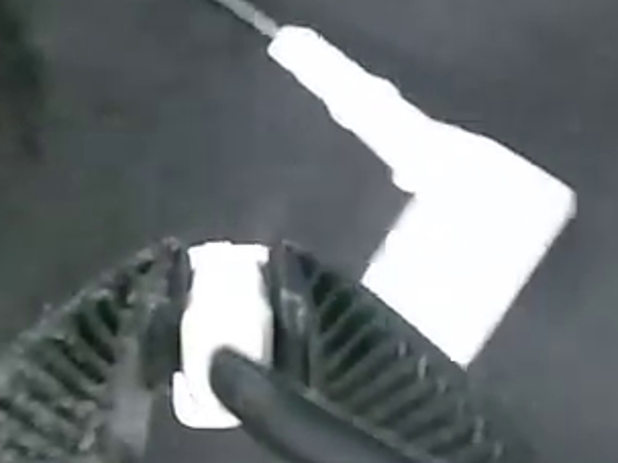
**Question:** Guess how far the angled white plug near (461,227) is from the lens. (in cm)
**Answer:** 17.0 centimeters

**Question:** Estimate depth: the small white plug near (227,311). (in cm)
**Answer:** 12.1 centimeters

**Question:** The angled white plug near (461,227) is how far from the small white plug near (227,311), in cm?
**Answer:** 6.3 centimeters

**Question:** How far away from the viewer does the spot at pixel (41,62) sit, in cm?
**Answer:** 19.3 centimeters

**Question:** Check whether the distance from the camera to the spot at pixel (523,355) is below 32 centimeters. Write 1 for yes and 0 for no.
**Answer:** 1

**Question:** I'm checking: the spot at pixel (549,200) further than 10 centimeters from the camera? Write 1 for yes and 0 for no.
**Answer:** 1

